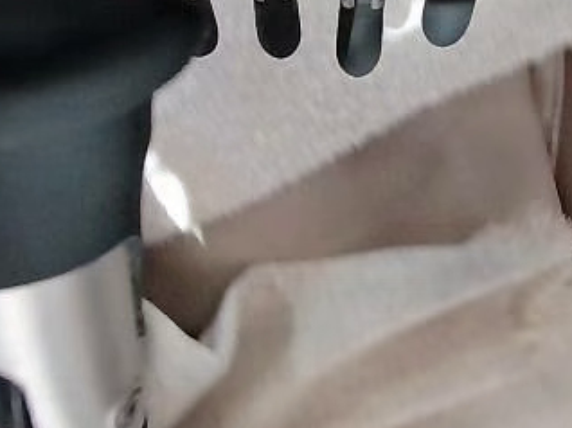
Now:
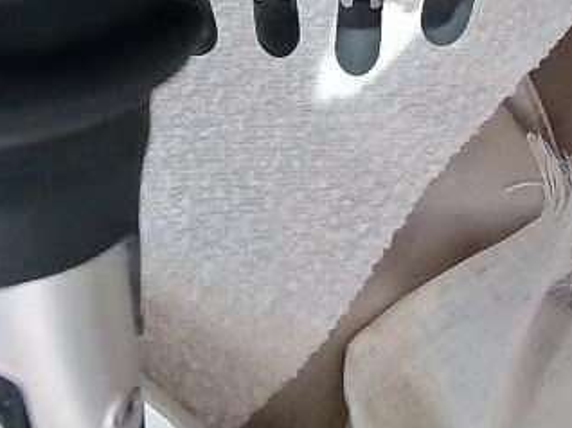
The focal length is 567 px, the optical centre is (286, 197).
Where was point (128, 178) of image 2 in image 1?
on the gripper
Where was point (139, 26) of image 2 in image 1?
on the gripper
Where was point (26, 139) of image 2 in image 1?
on the gripper
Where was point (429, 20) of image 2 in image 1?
on the gripper
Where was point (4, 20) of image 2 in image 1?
on the gripper
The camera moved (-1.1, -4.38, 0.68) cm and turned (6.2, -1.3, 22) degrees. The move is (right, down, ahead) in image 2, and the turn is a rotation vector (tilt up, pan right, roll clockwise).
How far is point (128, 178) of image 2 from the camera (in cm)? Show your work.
Match in image 1: it moves with the camera, so can't triangulate
Estimated depth: about 8.0 cm
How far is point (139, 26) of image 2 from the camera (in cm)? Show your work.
Match in image 1: it moves with the camera, so can't triangulate
Estimated depth: about 7.1 cm
